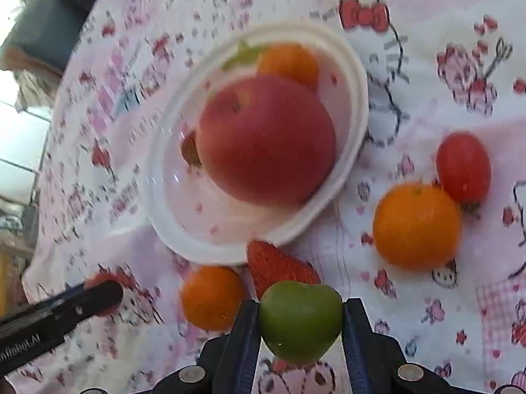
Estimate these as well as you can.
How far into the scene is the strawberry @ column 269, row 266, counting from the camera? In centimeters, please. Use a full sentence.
From the viewpoint of this photo, the strawberry @ column 269, row 266 is 17.9 cm away.
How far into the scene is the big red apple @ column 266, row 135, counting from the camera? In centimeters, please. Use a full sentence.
From the viewpoint of this photo, the big red apple @ column 266, row 135 is 17.3 cm away.
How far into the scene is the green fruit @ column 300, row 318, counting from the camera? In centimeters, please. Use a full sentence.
From the viewpoint of this photo, the green fruit @ column 300, row 318 is 11.1 cm away.
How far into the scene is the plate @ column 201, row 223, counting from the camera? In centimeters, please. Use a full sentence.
From the viewpoint of this photo, the plate @ column 201, row 223 is 25.4 cm away.
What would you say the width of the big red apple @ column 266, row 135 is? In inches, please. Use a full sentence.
Width-wise, the big red apple @ column 266, row 135 comes in at 3.2 in.
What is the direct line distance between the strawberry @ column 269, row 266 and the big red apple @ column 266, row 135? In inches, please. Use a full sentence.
The segment joining the strawberry @ column 269, row 266 and the big red apple @ column 266, row 135 has a length of 2.7 in.
